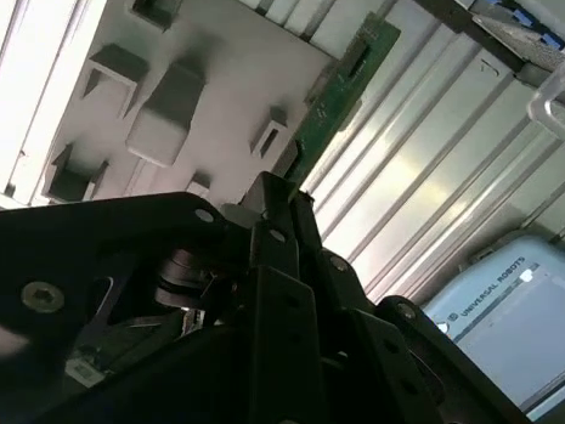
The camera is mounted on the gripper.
Would you say the spot at pixel [303, 108] or the spot at pixel [435, 311] is farther from the camera? spot at pixel [435, 311]
how far is it the spot at pixel [187, 203] to the spot at pixel [303, 108]
(Unit: centimeters) 30.5
Find the depth of the spot at pixel [187, 203]. (Unit: centimeters) 11.3
